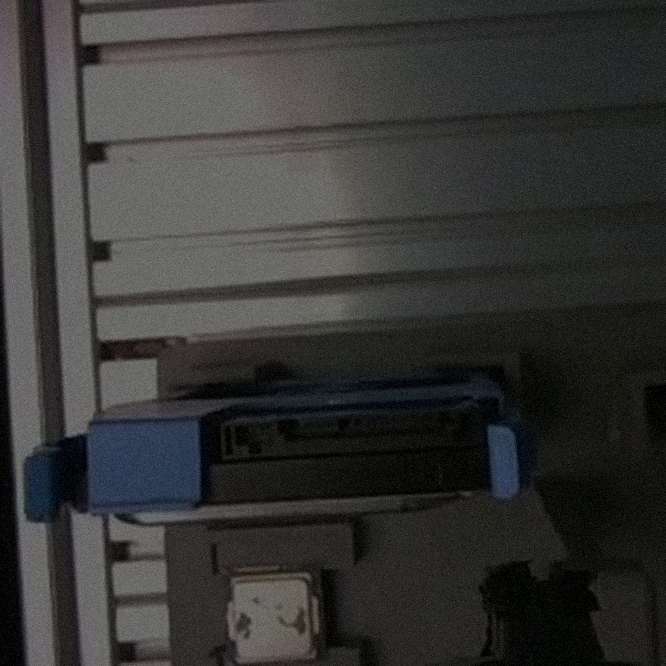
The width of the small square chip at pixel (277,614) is 0.035 m.
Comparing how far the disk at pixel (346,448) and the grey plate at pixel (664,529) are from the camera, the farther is the grey plate.
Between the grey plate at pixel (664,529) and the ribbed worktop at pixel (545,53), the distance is 0.193 m.
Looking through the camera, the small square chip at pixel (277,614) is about 0.347 m away.
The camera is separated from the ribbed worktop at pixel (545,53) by 0.375 m.
